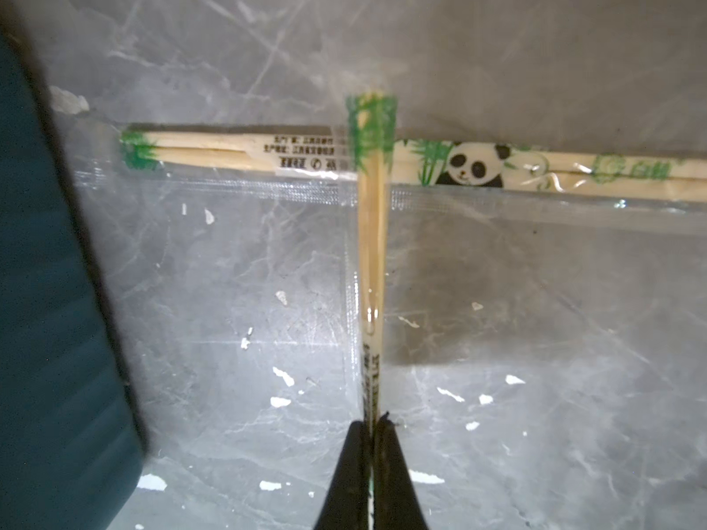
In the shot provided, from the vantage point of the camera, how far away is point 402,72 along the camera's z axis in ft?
0.270

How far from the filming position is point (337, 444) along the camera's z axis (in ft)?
0.441

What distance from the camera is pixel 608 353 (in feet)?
0.320

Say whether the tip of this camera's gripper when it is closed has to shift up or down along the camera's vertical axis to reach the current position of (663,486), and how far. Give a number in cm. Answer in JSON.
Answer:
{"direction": "down", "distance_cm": 2.8}

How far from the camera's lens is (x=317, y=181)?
0.316 ft

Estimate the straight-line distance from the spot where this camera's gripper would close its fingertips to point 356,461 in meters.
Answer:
0.021

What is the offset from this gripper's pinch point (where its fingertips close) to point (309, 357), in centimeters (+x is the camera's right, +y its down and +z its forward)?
(-2.1, -1.6, 2.6)

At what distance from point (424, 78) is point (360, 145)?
24mm

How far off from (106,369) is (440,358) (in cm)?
14.1

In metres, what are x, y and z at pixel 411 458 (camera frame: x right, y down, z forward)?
(0.025, 0.079, 0.129)

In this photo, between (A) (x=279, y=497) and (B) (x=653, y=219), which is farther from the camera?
(A) (x=279, y=497)

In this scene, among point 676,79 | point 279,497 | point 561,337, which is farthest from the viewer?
point 279,497

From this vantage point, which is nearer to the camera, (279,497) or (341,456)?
(341,456)

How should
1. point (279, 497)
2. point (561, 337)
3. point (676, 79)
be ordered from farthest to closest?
point (279, 497), point (561, 337), point (676, 79)

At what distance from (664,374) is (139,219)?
0.629 ft

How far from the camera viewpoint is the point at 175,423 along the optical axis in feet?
0.492

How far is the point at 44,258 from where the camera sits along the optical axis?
0.348 feet

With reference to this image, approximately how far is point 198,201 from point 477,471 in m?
0.149

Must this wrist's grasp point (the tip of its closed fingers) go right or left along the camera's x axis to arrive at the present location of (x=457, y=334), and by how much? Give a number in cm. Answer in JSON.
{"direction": "right", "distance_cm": 3.4}

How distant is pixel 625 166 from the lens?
0.079 metres

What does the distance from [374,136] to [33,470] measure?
15.1cm

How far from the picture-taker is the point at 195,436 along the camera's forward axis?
151mm

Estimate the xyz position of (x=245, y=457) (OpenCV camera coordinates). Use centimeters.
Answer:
(-5.4, 8.9, 14.9)

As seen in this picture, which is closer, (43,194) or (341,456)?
(341,456)

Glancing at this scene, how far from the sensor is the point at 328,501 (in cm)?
6.5

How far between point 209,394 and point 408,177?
0.413 feet

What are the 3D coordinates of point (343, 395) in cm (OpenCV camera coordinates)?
(-0.4, 5.1, 12.4)
